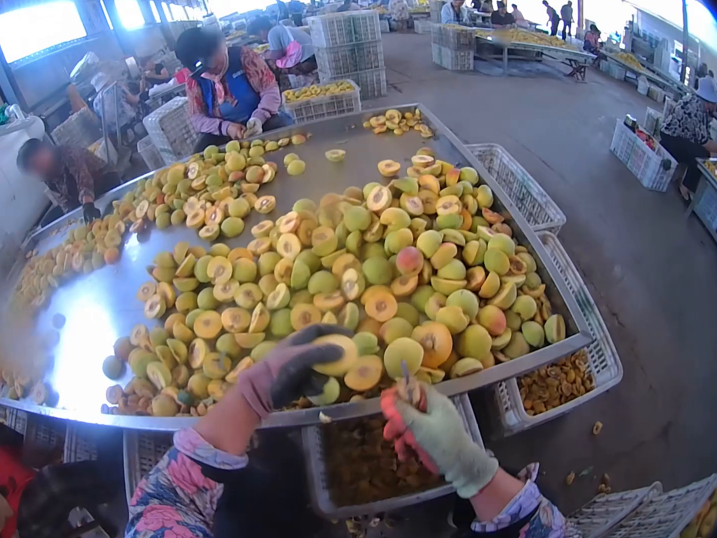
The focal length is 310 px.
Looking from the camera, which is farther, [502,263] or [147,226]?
[147,226]

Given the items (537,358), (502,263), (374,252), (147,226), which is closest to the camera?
(537,358)

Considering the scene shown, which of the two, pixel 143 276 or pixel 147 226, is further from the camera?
pixel 147 226

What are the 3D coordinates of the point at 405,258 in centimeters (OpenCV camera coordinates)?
(9.1, -2.1, 58.8)

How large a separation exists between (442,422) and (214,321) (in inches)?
18.83

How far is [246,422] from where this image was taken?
31.1 centimetres

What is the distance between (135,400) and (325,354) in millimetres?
483

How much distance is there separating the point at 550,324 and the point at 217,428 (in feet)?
1.856

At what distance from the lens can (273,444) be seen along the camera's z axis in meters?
0.714

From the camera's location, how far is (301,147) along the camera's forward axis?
1091 mm

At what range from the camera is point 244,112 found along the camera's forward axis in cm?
117.4

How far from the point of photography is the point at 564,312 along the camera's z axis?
516 mm

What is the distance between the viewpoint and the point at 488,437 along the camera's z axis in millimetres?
763

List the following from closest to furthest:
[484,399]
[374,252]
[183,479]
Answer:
[183,479]
[374,252]
[484,399]

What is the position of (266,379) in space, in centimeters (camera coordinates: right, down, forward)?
(-10.4, 12.8, 32.8)

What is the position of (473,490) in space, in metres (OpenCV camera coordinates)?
(0.139, 0.242, 0.260)

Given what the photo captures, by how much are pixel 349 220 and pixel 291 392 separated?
417mm

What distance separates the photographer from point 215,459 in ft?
0.888

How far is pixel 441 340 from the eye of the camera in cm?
47.3

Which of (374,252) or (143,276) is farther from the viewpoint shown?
(143,276)

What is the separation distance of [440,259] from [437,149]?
0.564m

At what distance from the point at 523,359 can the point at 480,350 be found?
81mm

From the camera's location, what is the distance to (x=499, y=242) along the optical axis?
580mm
